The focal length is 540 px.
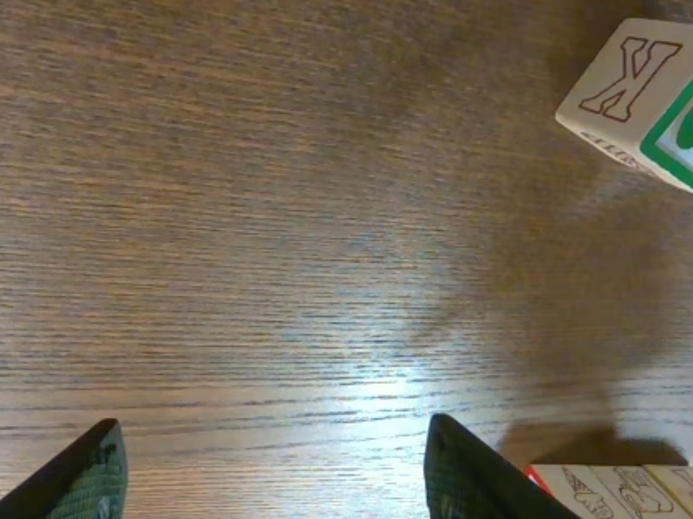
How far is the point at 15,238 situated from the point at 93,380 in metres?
0.050

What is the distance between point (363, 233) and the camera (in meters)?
0.156

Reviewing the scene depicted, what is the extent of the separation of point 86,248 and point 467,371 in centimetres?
13.4

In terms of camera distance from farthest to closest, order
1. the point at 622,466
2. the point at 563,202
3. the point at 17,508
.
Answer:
the point at 622,466 > the point at 563,202 > the point at 17,508

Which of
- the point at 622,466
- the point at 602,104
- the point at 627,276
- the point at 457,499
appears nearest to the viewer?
the point at 457,499

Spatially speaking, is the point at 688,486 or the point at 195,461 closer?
the point at 195,461

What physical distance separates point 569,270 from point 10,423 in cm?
18.4

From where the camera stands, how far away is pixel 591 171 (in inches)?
6.68

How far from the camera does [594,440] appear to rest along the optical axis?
0.787 ft

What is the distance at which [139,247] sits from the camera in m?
0.137

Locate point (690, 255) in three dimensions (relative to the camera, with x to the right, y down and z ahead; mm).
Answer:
(117, -1, 200)

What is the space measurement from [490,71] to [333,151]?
1.79 inches

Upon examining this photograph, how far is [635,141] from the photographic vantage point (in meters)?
0.132

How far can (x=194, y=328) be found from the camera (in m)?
0.154

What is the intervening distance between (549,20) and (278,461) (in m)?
0.161

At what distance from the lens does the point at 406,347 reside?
0.183m

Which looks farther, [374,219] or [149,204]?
[374,219]

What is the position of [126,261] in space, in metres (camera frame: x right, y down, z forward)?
(-0.059, 0.001, 0.138)

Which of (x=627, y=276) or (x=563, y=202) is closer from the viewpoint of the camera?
(x=563, y=202)

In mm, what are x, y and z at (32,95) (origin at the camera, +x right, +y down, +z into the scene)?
(-71, -37, 112)

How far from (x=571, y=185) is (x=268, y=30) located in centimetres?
10.2

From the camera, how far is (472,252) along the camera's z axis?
0.562 ft

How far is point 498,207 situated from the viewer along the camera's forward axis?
166mm
